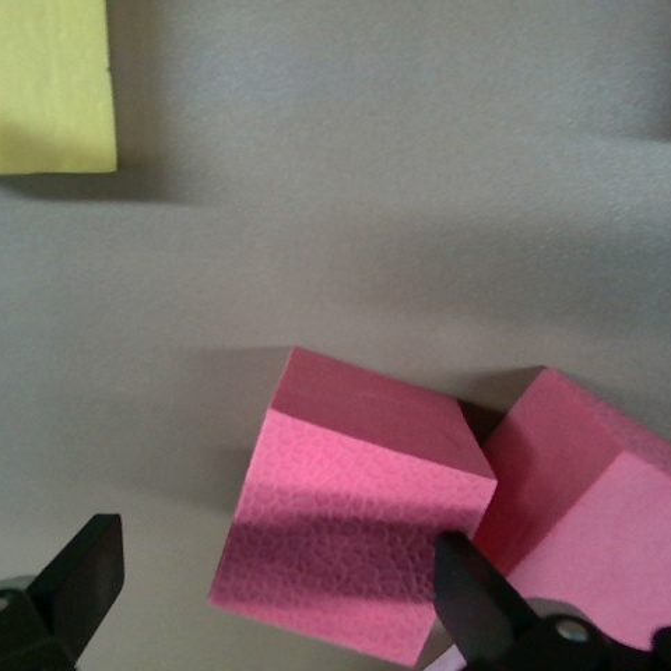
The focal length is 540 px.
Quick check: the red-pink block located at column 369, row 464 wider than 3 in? No.
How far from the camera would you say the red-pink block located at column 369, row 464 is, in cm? 13.4 cm.
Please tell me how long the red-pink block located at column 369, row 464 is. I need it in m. 0.080 m.
